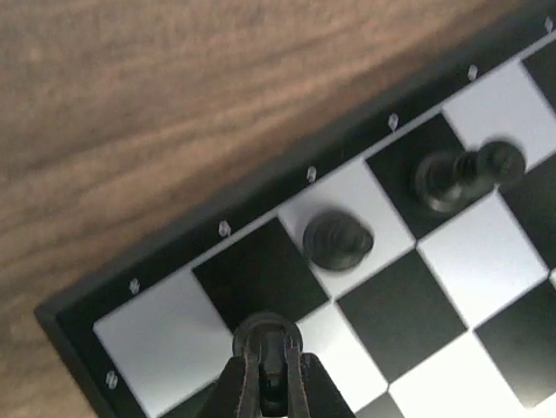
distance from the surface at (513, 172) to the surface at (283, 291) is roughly seven centimetres
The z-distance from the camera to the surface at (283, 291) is fourteen centimetres.
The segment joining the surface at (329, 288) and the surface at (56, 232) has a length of nine centimetres.
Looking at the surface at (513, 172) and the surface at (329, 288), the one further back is the surface at (329, 288).
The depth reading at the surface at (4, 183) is fifteen centimetres.
